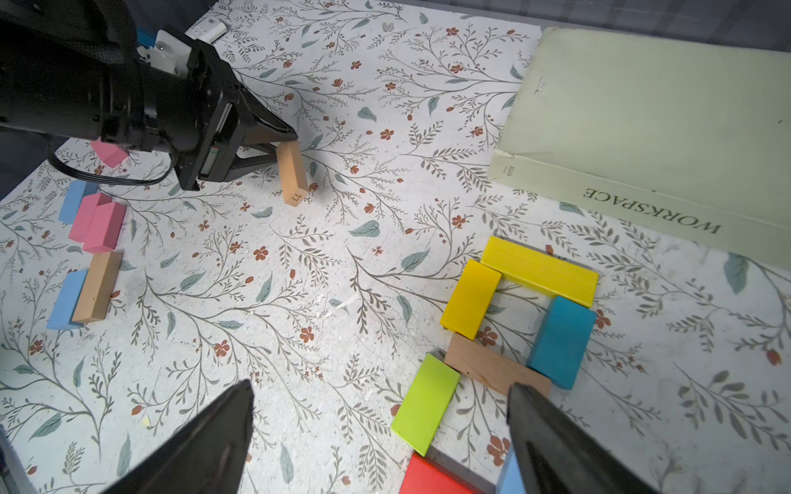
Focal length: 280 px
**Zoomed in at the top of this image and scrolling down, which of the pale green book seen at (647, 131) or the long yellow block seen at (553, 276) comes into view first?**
the pale green book

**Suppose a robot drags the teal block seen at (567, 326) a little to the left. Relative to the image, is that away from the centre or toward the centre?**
toward the centre

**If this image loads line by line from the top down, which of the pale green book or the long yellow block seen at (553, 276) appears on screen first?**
the pale green book

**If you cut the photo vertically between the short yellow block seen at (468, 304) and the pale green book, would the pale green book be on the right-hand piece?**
yes

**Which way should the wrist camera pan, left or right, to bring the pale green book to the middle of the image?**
right

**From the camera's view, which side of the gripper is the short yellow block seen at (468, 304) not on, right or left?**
left

